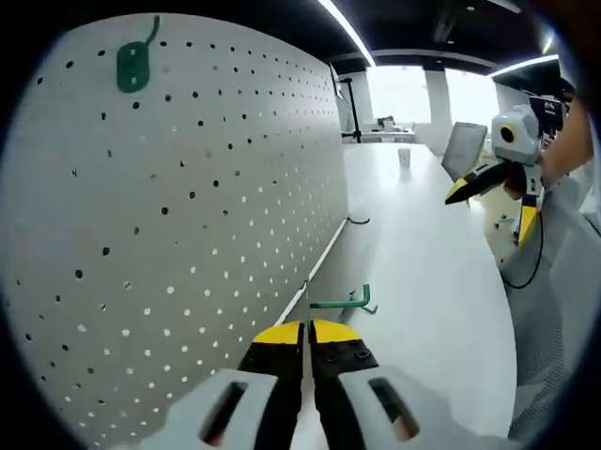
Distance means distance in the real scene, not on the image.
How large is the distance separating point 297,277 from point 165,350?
0.688 ft

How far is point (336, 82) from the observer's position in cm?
153.0

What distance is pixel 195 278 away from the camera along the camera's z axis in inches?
5.49

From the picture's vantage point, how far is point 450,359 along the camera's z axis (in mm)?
148

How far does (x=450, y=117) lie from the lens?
3.64 m

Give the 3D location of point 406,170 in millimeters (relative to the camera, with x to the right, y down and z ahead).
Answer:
(472, -270, 793)

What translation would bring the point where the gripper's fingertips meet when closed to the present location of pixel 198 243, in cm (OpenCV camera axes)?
(-7.9, -3.9, 1.6)

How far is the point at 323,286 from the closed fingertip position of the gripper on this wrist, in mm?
193

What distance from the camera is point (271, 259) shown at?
0.752 ft

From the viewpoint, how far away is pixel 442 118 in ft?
12.34

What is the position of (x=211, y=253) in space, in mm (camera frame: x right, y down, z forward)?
(-76, 20, 153)

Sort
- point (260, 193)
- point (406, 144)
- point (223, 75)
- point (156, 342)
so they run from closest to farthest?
point (156, 342) < point (223, 75) < point (260, 193) < point (406, 144)

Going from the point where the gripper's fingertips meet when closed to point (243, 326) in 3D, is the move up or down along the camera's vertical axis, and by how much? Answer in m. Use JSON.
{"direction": "down", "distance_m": 0.057}

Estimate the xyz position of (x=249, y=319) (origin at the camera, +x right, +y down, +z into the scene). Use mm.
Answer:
(-60, 101, 200)

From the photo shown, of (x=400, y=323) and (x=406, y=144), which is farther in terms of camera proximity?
(x=406, y=144)

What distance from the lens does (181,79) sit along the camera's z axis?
95mm

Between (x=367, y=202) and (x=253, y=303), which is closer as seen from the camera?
(x=253, y=303)

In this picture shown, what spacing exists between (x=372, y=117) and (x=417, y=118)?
4.197ft

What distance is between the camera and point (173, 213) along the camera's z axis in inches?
4.64

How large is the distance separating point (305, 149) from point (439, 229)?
343 millimetres

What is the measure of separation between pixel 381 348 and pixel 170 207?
25.9 centimetres

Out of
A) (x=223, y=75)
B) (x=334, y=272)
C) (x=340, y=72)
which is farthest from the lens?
(x=340, y=72)

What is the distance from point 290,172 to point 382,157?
3.481 ft

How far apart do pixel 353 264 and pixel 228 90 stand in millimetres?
318

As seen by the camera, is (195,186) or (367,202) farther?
(367,202)

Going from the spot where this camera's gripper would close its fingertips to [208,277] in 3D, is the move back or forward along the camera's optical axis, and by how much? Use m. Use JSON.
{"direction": "forward", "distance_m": 0.027}

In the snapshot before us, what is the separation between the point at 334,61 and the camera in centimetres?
361.9
